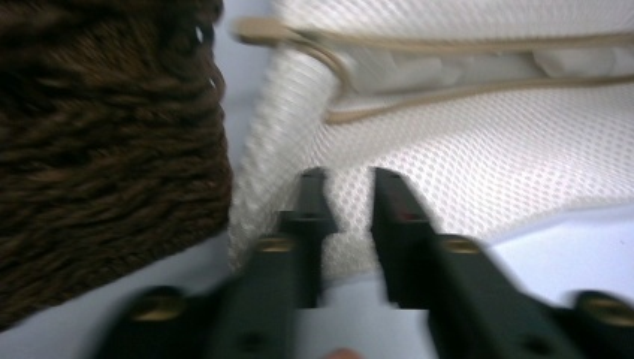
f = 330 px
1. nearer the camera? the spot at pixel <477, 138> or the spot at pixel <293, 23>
the spot at pixel <293, 23>
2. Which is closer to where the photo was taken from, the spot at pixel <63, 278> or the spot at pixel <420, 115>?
the spot at pixel <63, 278>
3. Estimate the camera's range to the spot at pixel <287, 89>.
~10.3 cm
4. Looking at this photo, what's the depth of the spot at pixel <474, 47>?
~13.4 cm
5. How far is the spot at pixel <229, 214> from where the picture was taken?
~9.1 cm
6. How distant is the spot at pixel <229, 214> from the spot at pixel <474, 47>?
~11.9 cm
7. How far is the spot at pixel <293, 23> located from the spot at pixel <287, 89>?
~2.0 cm
